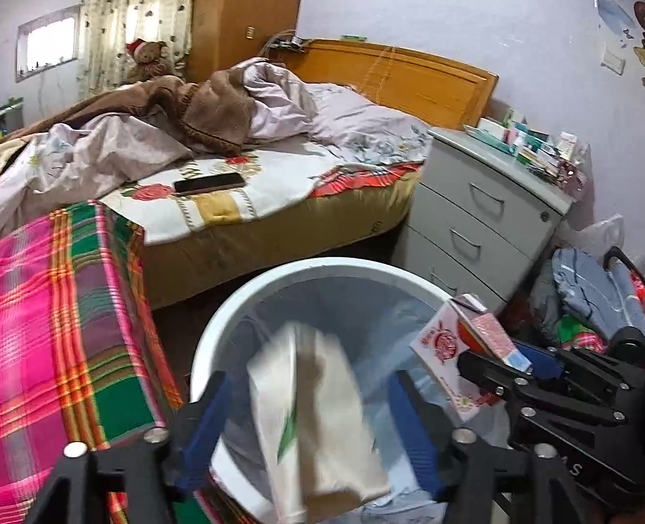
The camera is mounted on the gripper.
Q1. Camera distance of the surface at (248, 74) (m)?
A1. 0.812

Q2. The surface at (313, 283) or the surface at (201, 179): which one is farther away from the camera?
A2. surface at (201, 179)

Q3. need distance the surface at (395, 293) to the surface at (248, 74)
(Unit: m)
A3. 0.888

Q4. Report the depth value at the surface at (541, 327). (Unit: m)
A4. 0.373

